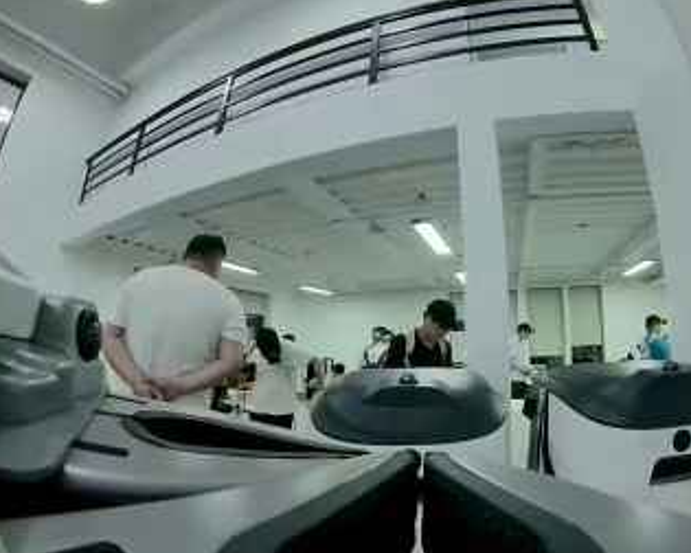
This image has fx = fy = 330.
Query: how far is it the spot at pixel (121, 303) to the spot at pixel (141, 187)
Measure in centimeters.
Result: About 214.3 cm.
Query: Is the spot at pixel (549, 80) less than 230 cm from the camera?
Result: Yes.
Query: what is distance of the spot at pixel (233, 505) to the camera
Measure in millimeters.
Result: About 67 mm.
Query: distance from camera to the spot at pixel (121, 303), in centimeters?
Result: About 156.8 cm.
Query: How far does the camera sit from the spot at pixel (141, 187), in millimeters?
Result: About 3203 mm.
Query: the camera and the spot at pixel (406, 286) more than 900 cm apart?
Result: No.
